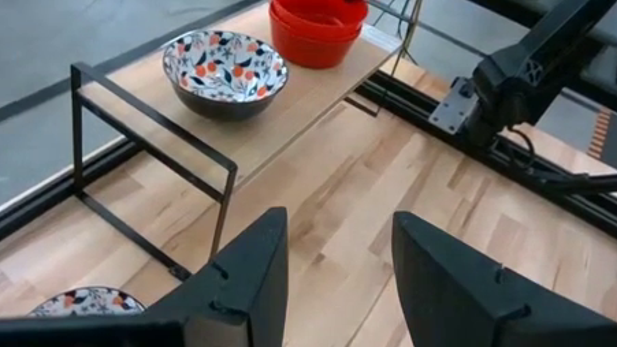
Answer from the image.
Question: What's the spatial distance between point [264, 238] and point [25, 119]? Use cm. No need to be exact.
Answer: 217cm

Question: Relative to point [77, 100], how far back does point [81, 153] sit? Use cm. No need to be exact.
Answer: 7cm

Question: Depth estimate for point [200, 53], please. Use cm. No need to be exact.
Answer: 49cm

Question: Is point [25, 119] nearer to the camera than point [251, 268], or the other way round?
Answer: point [251, 268]

